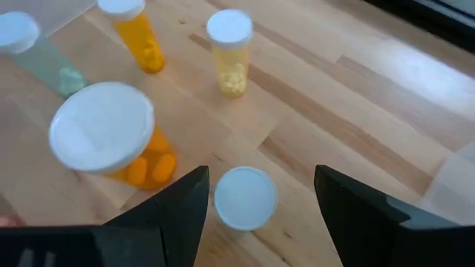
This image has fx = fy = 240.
For a loop over y counting up from 0 in top-left-origin pixel coordinates, which is reached first, the pale greenish medicine bottle at pixel (37, 55) or the orange medicine bottle at pixel (124, 11)? Answer: The orange medicine bottle
If the pale greenish medicine bottle at pixel (37, 55) drifted to the right in the image, would it gain clearance from the orange medicine bottle at pixel (124, 11)? Answer: No
In a left-right mirrored copy of the photo, which side of the orange medicine bottle at pixel (124, 11) is the large white cap at pixel (230, 23) on, right or left? Answer: Left
Swiping the pale greenish medicine bottle at pixel (37, 55) away from the gripper: right or left, from the camera's view? Answer: Left
If you slide a sheet of paper up over the printed photo from its bottom edge, which of the pale greenish medicine bottle at pixel (37, 55) or the orange medicine bottle at pixel (124, 11) gets hidden first? Answer: The pale greenish medicine bottle
